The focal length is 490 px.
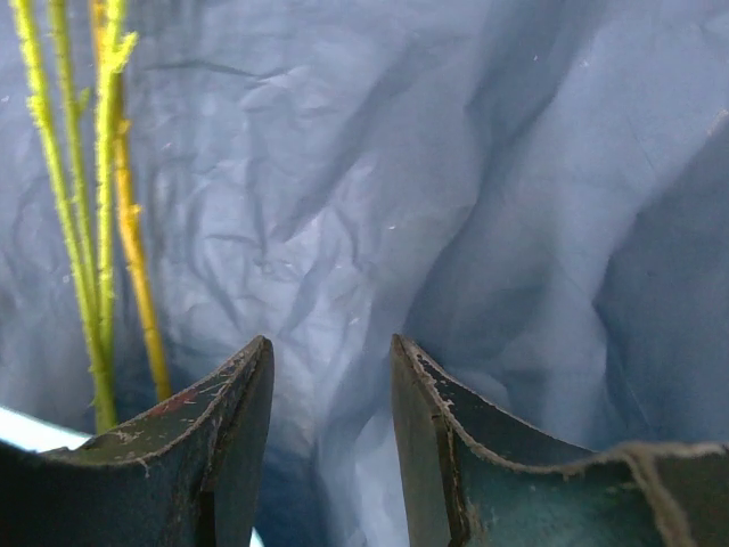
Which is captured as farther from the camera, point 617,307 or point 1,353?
point 1,353

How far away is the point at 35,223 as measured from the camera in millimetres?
231

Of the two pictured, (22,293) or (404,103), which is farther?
(22,293)

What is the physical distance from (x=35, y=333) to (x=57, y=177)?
0.269 feet

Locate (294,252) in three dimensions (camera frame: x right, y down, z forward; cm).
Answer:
(-2.7, -0.8, 18.7)

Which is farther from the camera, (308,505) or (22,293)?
(22,293)

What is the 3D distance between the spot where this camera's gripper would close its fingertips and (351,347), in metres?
0.037

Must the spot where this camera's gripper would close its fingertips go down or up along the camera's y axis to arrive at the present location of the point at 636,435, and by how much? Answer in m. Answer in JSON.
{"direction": "down", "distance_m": 0.030}

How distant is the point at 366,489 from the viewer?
19.4cm

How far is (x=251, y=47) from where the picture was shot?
18.2 cm

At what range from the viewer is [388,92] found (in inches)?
6.61

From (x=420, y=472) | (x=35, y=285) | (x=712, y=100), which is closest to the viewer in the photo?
(x=420, y=472)

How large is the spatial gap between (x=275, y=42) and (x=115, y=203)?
10.0 cm

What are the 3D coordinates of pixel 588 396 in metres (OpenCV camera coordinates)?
(0.073, 0.040, 0.162)

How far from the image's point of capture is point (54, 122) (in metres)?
0.216

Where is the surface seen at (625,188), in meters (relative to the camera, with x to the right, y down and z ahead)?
(0.078, -0.025, 0.150)

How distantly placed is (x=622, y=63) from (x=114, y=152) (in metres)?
0.190

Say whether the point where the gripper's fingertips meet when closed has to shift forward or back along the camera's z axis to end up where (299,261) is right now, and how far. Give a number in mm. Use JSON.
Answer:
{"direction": "forward", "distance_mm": 38}

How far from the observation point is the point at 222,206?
195mm

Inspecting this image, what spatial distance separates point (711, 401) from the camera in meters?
0.151

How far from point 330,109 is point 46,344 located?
7.43 inches

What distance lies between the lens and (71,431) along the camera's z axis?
9.49 inches

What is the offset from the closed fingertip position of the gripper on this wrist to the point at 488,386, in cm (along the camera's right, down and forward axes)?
(5.3, 1.8, 2.4)

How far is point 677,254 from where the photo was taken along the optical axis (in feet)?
0.487

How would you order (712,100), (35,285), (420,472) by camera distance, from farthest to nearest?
(35,285), (712,100), (420,472)

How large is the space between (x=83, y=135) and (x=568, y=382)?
22.1 centimetres
